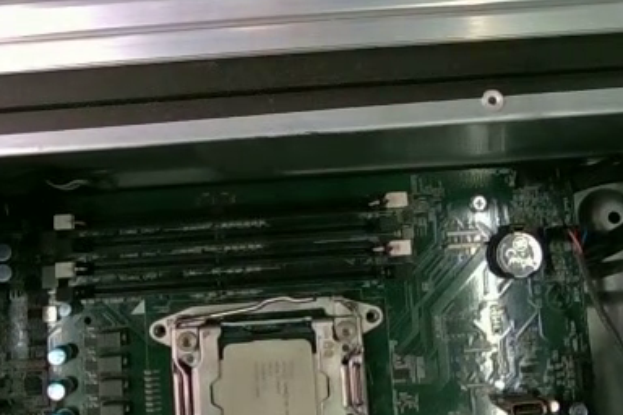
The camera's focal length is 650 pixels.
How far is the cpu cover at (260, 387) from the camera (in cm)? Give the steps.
True size ≈ 8.2 cm
Endpoints: (174, 394), (365, 380)
Size in pixels = sqrt((365 - 174)^2 + (394 - 380)^2) = 192 px
Depth = focal length * true size / size in pixels = 650 * 8.2 / 192 = 27.8 cm
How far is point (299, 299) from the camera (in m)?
0.283
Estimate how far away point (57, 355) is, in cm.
27.7
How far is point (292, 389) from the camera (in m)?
0.274
